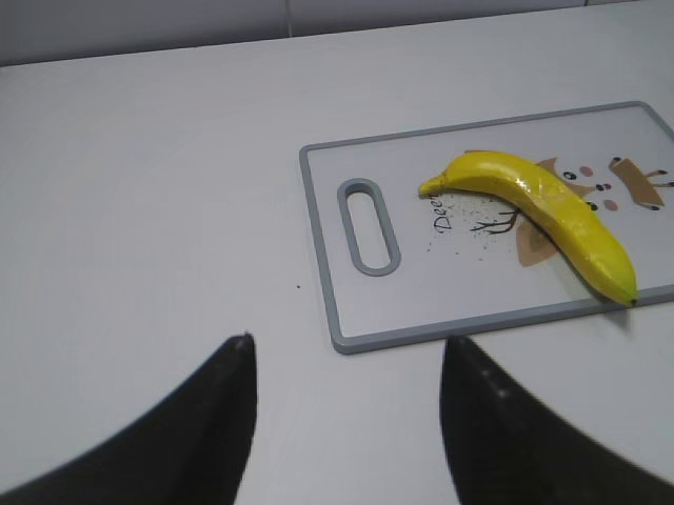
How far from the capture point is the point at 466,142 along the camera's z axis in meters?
0.510

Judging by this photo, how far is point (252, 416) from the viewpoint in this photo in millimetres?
115

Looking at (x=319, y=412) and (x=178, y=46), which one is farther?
(x=178, y=46)

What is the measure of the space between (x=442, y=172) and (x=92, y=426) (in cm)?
34.9

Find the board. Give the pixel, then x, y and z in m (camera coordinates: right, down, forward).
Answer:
(348, 316), at (0.006, 0.059, 0.389)

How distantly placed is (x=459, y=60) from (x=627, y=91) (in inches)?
7.16

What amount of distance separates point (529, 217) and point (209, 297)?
27.4 cm

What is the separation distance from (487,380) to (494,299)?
0.311 meters

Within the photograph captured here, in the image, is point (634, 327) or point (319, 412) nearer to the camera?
point (319, 412)

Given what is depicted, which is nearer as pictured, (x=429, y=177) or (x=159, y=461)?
(x=159, y=461)

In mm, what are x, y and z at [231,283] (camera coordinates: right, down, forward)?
(-88, 37, 419)

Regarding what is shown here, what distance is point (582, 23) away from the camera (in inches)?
25.58

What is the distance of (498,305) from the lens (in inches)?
15.28

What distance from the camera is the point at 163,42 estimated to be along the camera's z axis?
0.676 metres

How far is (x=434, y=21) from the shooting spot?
702 millimetres

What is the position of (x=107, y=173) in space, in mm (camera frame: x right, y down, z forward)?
(-229, -64, 514)

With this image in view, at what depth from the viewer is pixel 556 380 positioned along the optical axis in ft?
1.161

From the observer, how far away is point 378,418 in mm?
343
